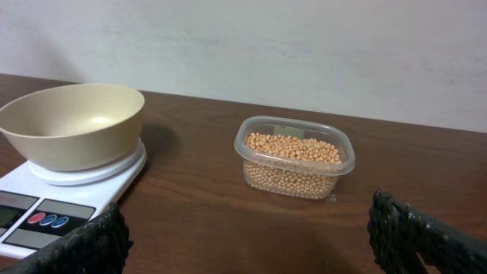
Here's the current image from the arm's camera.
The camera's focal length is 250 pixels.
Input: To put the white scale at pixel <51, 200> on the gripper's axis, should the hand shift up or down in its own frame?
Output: Down.
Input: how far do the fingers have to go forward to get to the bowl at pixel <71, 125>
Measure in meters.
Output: 0.276 meters.
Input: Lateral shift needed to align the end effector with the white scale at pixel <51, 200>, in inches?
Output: 8.8 inches left.
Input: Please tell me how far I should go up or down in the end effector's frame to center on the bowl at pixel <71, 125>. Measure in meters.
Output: 0.071 meters down.
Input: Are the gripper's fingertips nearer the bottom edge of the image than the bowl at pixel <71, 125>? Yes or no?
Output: Yes.
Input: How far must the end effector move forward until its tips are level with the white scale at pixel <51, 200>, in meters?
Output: 0.155 meters.
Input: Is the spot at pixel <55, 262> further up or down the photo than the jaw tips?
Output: Down.
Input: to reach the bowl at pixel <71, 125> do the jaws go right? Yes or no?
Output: No.
